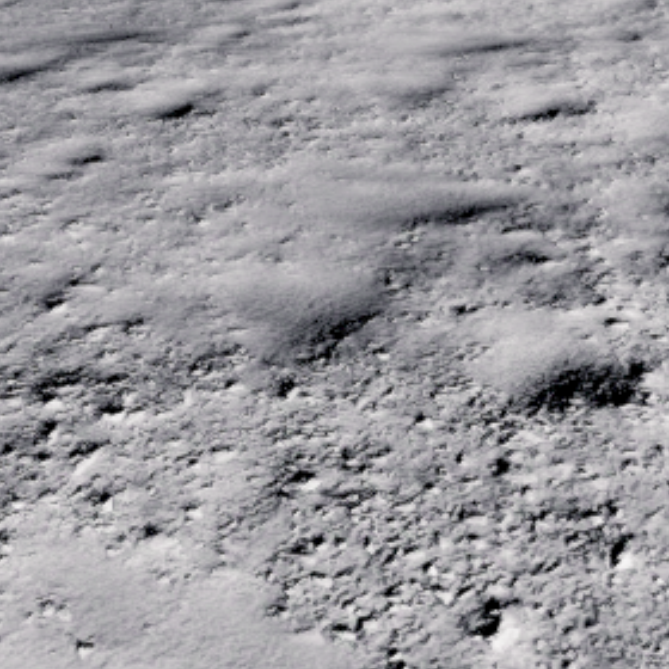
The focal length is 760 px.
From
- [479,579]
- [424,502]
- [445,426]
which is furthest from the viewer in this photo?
[445,426]

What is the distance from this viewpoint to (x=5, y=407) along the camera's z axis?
10.3 ft

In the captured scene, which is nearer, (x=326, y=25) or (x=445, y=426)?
(x=445, y=426)

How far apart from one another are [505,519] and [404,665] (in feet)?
2.51

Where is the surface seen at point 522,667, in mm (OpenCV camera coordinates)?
(547, 1009, 2320)

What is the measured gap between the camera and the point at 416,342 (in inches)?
150

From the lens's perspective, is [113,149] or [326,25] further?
[326,25]

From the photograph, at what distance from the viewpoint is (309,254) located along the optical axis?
4601mm

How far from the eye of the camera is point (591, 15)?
9754 mm

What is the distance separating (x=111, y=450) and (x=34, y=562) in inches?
24.6

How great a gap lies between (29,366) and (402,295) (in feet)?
6.44

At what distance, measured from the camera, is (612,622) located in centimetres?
251

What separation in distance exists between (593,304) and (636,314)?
199 mm

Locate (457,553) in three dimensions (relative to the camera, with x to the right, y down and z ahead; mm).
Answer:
(407, 767, 2679)

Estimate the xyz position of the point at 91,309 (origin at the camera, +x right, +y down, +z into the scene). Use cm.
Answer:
(-129, -12, 391)

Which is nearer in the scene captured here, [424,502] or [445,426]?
[424,502]

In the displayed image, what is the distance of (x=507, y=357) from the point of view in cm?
375

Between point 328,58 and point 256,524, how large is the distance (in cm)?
676

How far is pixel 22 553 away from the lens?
2.44m

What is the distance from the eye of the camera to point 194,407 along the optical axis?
3.23m

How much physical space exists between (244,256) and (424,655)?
2.77 m

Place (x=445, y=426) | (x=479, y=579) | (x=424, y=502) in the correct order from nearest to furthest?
(x=479, y=579) → (x=424, y=502) → (x=445, y=426)

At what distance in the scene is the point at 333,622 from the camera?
2367 millimetres
